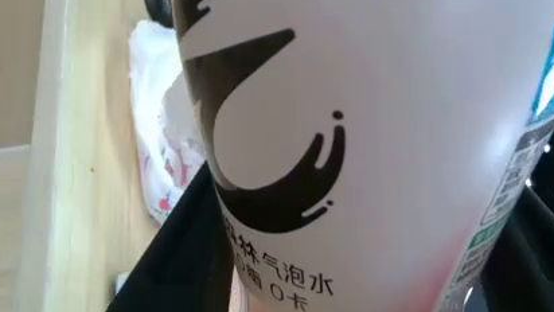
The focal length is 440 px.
camera depth of the surface at <54, 144> ... 350 mm
the surface at <383, 233> range from camera ... 67 mm
the surface at <10, 168> z-depth ... 326 mm
depth reading for the surface at <348, 210> ... 66 mm
the surface at <58, 194> depth estimate ... 343 mm
camera range to the surface at <410, 238> ... 67 mm
the surface at <551, 261> depth value ... 82 mm
